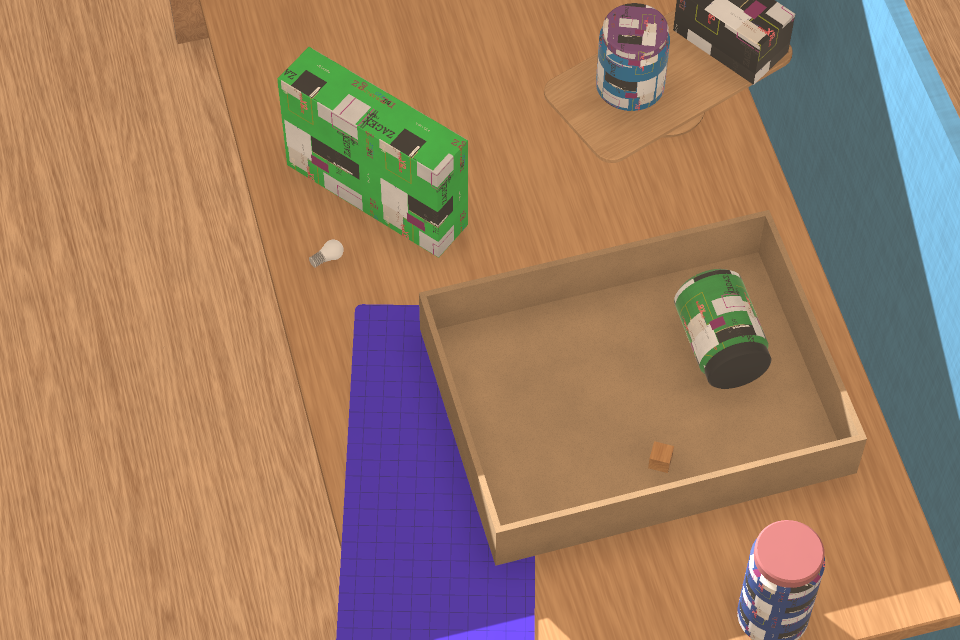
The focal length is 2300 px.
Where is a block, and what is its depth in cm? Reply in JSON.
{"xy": [661, 457], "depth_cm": 242.6}
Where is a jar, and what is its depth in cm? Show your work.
Pixel: (781, 581)
Endpoints: (745, 573), (817, 590)
Span in the image = √((817 − 745)² + (590 − 573)²) = 74 px
Actual span ≈ 7.2 cm
Depth = focal length × actual span ÷ span in the image = 2300 × 7.2 ÷ 74 = 223.8 cm
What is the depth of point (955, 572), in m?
2.550
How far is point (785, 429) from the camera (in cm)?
246.9
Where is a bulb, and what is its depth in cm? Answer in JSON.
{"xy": [327, 253], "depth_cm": 257.3}
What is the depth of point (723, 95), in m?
2.631
